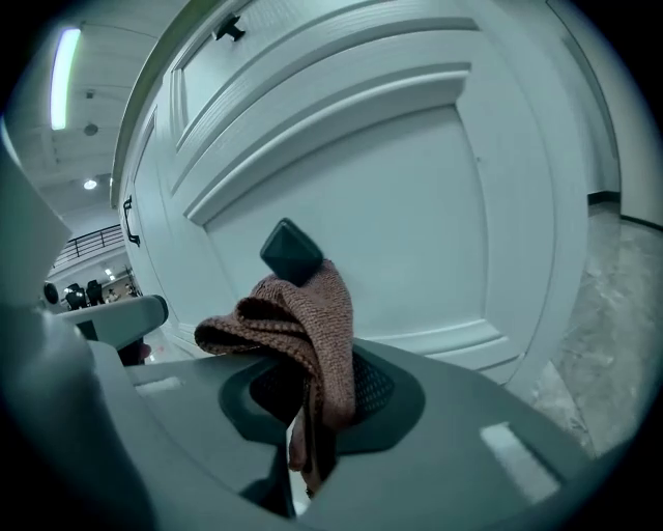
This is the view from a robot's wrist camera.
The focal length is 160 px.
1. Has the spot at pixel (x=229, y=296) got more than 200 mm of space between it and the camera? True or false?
false
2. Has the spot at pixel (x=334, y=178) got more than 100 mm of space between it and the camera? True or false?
false
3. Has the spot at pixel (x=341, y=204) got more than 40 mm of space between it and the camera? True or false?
true
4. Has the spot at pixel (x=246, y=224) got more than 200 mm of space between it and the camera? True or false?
false
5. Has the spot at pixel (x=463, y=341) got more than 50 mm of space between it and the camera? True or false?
true
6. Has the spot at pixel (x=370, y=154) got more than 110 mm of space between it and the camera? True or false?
false
